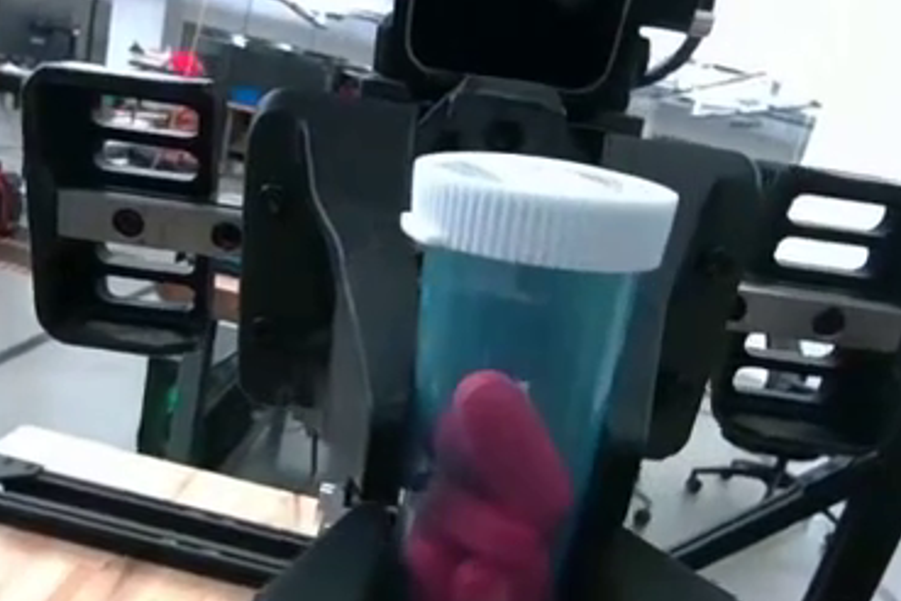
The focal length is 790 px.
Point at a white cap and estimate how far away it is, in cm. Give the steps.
Location: (509, 206)
Endpoints: (414, 195), (671, 229)
Span in the image = sqrt((671 - 414)^2 + (229 - 195)^2) = 259 px
Physical span ≈ 2.7 cm
Depth = focal length * physical span / span in the image = 790 * 2.7 / 259 = 8.2 cm
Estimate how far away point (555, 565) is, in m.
0.092
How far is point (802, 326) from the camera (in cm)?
16.6
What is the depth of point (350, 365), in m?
0.106
